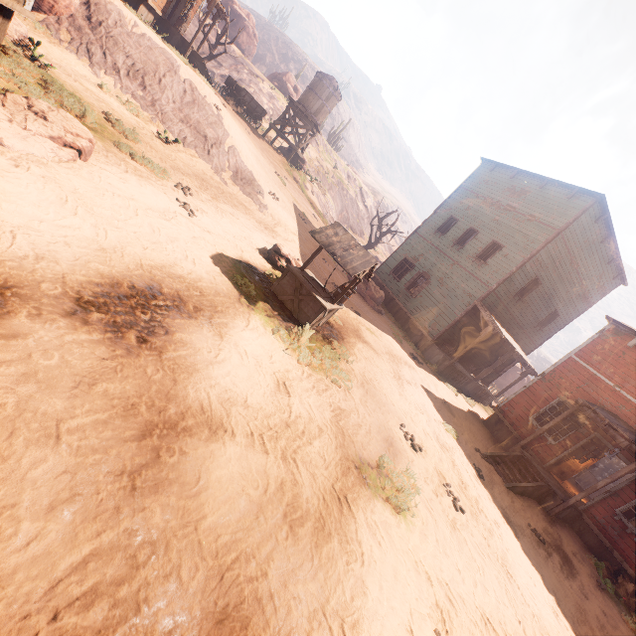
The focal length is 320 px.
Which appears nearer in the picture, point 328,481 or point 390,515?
point 328,481

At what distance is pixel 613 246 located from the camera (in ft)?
56.6

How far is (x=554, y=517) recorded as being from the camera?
10.6 metres

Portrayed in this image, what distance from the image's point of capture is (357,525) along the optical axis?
3.97 m

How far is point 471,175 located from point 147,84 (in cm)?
1905

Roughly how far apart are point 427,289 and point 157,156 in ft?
51.2

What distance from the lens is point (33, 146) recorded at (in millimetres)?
5117

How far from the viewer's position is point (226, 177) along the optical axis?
43.7 feet

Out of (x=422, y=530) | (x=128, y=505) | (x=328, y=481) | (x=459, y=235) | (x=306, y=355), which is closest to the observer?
(x=128, y=505)

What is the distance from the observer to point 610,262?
17.9m

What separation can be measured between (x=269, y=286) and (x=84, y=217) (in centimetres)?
431

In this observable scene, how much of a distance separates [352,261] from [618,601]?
11.9 meters

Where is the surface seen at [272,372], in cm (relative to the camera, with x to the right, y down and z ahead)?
(-76, 92, 538)

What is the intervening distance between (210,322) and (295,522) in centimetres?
313

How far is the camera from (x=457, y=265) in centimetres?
1881

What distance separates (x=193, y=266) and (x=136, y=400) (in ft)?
11.6

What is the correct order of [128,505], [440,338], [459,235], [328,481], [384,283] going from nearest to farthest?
1. [128,505]
2. [328,481]
3. [440,338]
4. [459,235]
5. [384,283]

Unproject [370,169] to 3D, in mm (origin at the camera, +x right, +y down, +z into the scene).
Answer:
(12182, -34689, 74250)

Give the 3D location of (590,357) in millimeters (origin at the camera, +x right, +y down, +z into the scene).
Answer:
(11627, 1673, 13555)

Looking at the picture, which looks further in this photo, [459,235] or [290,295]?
[459,235]

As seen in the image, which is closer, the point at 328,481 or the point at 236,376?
the point at 328,481

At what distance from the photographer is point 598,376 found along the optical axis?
13.0 meters

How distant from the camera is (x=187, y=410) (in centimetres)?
352
